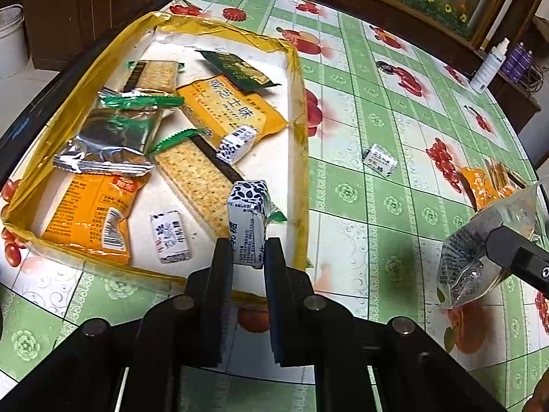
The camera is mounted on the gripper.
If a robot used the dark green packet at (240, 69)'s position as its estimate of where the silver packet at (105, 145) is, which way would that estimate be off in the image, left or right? right
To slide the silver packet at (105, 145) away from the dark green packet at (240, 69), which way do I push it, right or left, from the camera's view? left
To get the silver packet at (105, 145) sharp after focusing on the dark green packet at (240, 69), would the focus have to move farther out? no
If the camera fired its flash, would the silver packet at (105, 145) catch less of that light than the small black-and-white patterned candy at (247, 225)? yes
